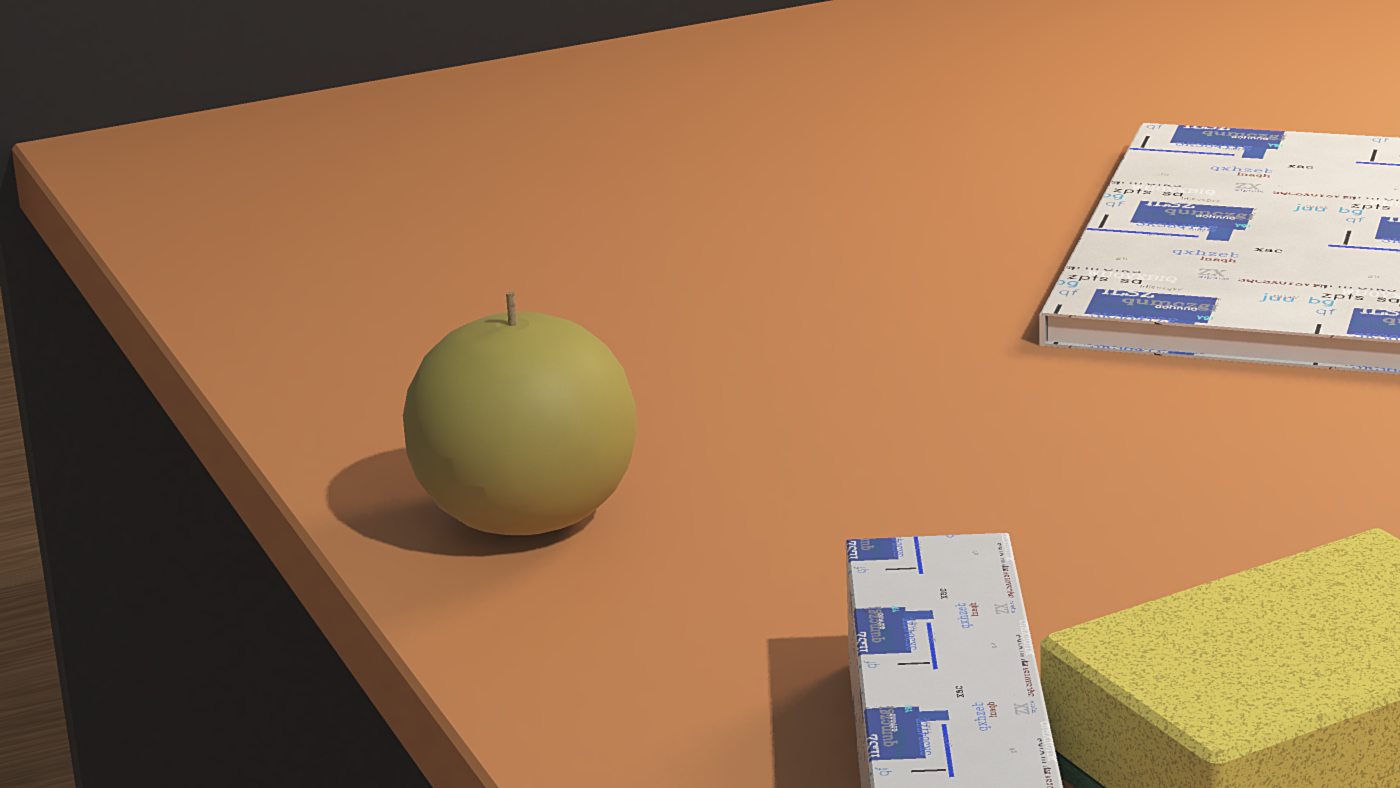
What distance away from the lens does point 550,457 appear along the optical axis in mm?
883

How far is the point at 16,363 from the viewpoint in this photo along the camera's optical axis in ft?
4.33

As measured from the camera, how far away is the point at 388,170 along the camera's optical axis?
1224 millimetres

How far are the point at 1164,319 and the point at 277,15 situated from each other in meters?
0.46

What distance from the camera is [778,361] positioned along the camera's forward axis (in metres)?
1.03

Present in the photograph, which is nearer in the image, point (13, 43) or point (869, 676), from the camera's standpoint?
point (869, 676)

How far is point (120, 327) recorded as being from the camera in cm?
113.1

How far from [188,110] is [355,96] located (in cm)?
7.2

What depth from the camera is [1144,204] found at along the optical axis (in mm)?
1117

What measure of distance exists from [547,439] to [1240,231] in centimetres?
32.3

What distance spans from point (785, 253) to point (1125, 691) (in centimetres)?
40.5

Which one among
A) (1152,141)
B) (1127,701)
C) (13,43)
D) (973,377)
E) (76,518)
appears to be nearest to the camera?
(1127,701)

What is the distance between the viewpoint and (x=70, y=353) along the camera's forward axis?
131.9 cm

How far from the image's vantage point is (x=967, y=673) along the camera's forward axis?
0.75m

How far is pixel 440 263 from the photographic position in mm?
1128

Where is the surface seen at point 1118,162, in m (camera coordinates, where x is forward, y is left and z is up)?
(1.195, -0.165, 0.091)

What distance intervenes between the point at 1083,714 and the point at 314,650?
2.363 ft

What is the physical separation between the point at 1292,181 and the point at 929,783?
19.25 inches

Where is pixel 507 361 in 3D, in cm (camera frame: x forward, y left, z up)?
(88.7, 5.6, 1.0)

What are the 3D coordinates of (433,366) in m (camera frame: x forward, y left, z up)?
(0.898, 0.079, 0.008)

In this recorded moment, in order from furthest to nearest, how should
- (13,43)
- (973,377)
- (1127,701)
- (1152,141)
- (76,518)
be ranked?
(76,518) > (13,43) > (1152,141) > (973,377) > (1127,701)

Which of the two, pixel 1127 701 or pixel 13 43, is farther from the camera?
pixel 13 43

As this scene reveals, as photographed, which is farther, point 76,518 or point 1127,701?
point 76,518
